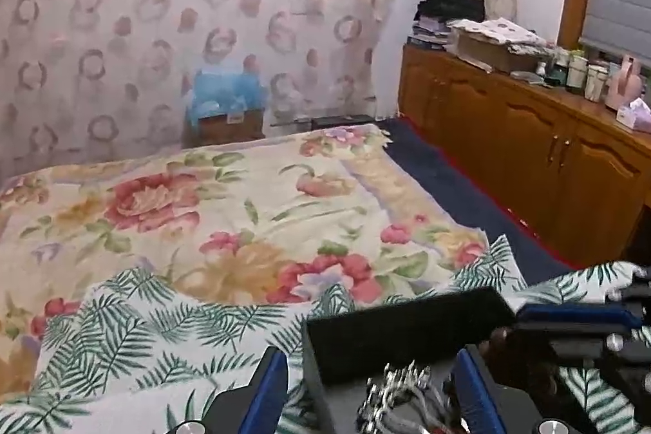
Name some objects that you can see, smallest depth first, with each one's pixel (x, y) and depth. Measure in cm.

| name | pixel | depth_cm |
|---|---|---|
| pink bottle | [626, 85] | 121.3 |
| cardboard box | [498, 56] | 150.3 |
| cardboard box | [247, 126] | 165.3 |
| blue plastic bag | [213, 94] | 166.3 |

